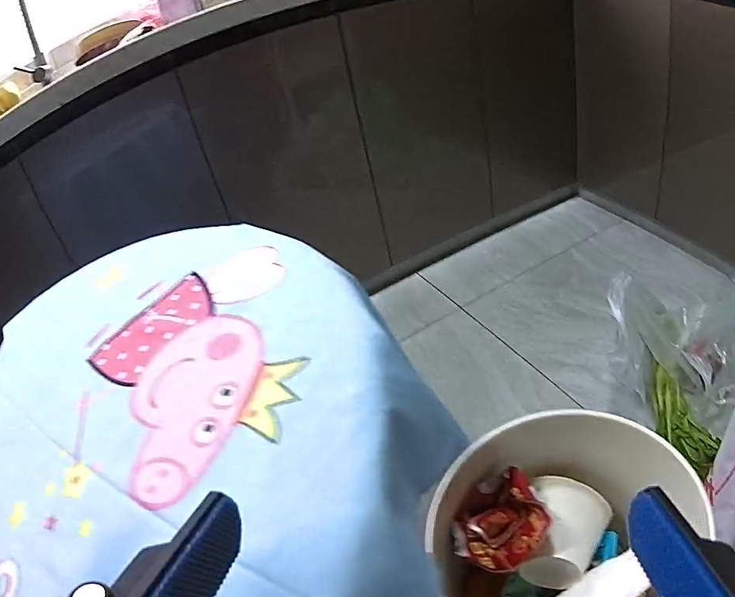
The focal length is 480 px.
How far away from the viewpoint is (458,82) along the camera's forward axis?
1.065 metres

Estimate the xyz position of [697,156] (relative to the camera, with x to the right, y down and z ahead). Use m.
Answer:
(0.795, -0.383, 0.953)

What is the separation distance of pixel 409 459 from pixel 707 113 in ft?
3.656

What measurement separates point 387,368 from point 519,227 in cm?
120.4

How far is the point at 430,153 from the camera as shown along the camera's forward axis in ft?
3.723

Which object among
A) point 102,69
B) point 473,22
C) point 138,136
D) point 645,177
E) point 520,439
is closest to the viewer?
point 520,439

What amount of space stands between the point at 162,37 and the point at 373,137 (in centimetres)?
51.5

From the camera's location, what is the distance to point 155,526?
0.225m

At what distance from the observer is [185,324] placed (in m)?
0.363

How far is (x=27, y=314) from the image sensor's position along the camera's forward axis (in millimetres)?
482

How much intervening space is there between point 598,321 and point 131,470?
3.342 feet

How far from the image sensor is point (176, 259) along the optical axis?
0.457 metres

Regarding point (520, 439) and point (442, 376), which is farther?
point (442, 376)

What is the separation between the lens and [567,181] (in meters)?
1.405

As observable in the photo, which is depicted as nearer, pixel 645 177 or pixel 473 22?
pixel 473 22

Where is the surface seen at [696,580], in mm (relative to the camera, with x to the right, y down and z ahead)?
(60, 51, 62)

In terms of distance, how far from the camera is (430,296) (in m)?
1.213
